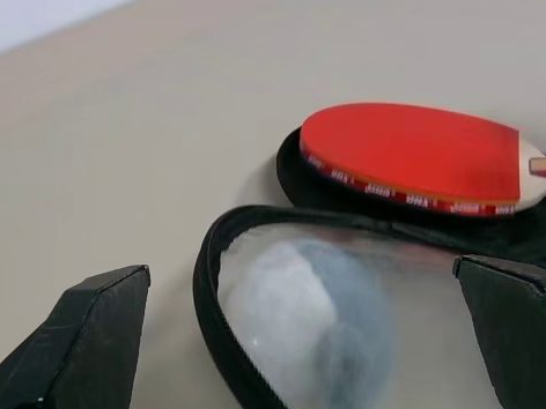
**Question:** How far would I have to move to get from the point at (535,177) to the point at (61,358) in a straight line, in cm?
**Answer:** 26.9 cm.

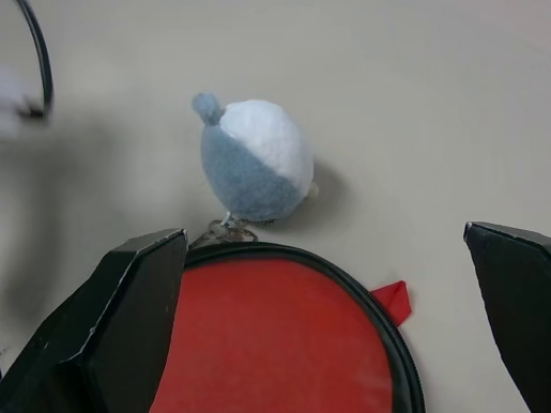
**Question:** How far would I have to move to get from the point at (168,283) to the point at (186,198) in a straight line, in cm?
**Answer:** 21.3 cm.

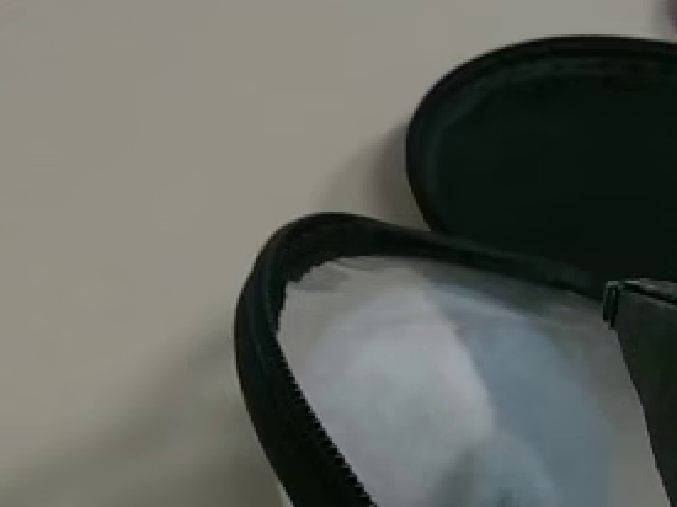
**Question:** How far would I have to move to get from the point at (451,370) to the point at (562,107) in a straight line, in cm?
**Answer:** 20.3 cm.

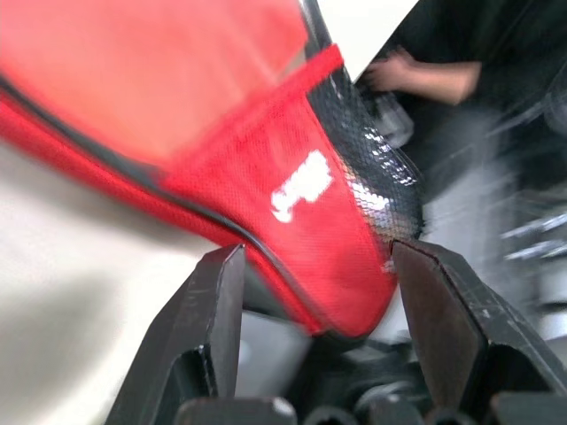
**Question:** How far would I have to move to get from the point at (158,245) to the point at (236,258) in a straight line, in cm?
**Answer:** 4.7 cm.

